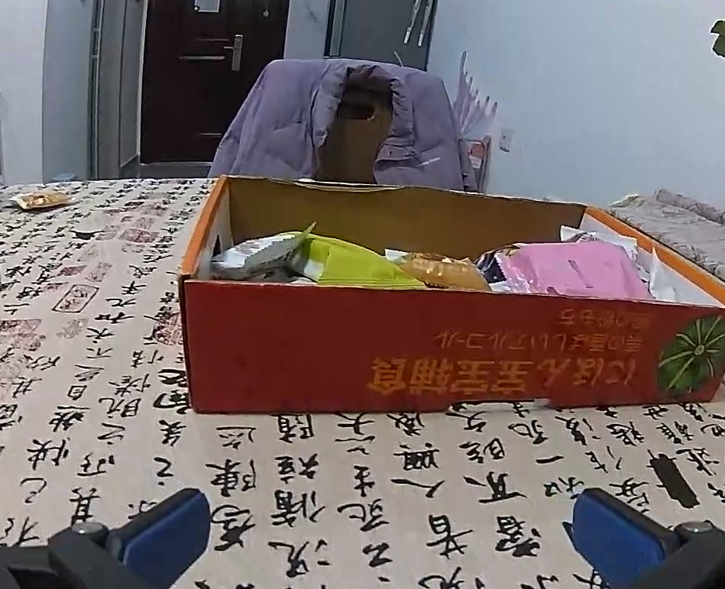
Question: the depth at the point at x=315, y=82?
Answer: 1.27 meters from the camera.

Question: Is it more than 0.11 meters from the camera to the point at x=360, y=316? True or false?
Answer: true

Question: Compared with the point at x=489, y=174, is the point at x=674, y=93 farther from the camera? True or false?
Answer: false

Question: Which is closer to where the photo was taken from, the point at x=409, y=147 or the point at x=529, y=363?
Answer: Looks like the point at x=529, y=363.

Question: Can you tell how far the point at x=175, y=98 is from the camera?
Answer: 4.44 meters from the camera.

